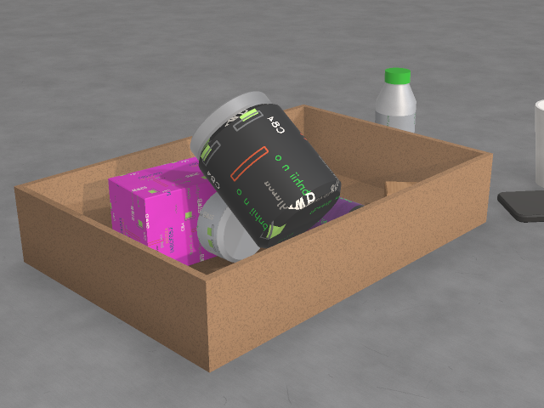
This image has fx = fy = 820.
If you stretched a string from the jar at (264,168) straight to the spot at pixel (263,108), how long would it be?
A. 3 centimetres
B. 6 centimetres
B

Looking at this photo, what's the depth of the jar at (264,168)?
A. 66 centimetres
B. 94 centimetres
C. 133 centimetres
A

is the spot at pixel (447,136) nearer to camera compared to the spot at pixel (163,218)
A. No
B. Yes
A

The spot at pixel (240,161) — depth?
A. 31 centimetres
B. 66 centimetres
B

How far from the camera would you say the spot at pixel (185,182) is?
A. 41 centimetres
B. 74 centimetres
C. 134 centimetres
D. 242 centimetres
B

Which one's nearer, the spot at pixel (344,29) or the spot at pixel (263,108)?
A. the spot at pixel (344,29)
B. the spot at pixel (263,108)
B

